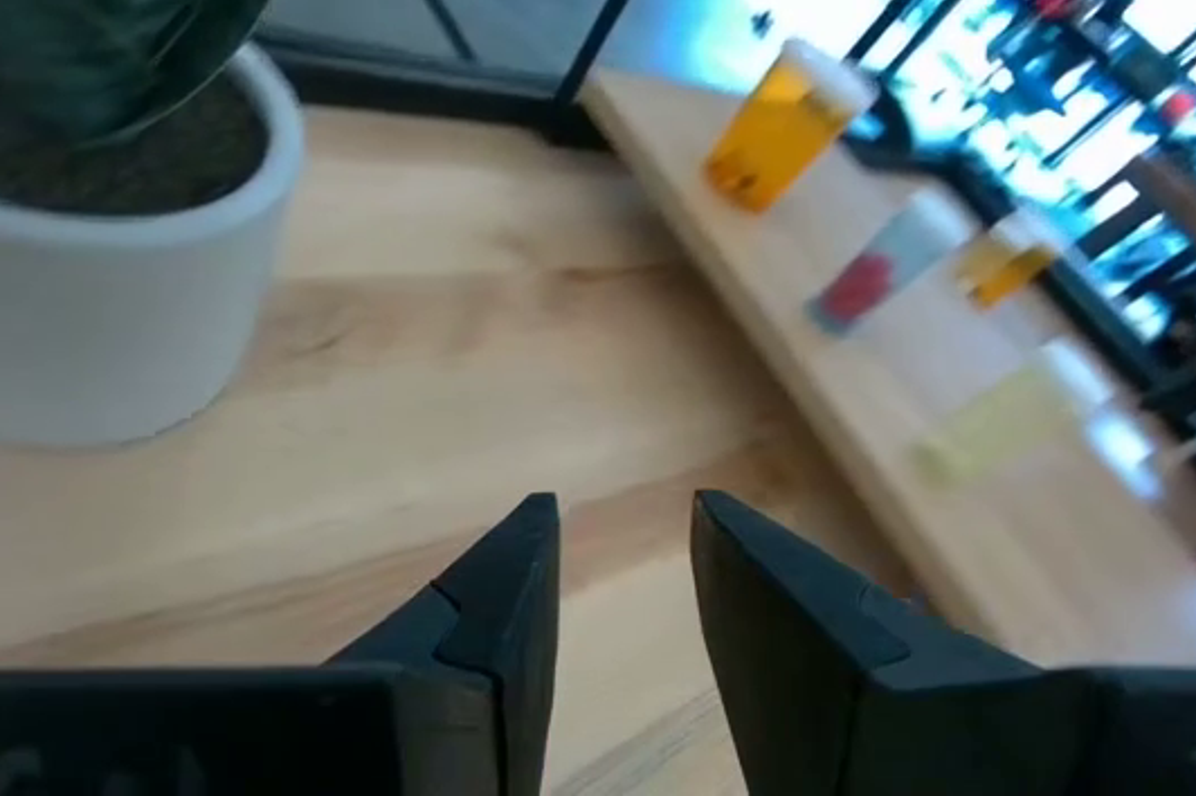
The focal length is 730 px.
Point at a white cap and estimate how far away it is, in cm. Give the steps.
Pixel: (848, 88)
Opposite edges: (783, 51), (872, 103)
Apparent size = √((872 − 783)² + (103 − 51)²) = 103 px
True size ≈ 4.2 cm
Depth = focal length × true size / apparent size = 730 × 4.2 / 103 = 29.8 cm
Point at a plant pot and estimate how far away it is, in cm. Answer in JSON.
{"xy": [48, 327], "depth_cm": 14.1}
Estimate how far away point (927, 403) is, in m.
0.304
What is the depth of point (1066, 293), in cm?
61.2
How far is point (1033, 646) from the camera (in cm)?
23.8
